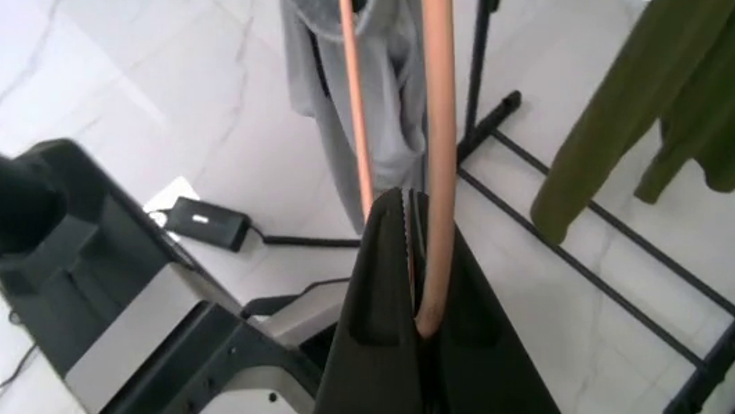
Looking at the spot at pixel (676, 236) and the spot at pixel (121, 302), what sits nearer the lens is the spot at pixel (121, 302).
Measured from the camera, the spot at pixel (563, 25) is 50 inches away.
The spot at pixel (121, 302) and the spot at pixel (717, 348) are 44 inches apart.
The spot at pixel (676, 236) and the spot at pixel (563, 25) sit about 26 inches from each other.
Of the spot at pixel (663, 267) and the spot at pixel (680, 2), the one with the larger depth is the spot at pixel (663, 267).
